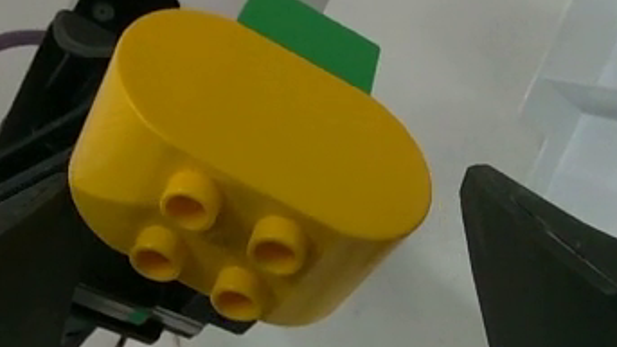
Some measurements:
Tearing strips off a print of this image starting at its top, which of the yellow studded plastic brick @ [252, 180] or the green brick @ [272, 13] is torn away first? the green brick
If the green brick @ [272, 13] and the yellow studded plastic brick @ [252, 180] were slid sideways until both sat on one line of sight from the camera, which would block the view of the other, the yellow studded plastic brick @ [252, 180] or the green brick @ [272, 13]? the yellow studded plastic brick
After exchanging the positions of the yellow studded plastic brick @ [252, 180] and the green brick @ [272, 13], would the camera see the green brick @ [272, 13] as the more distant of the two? no
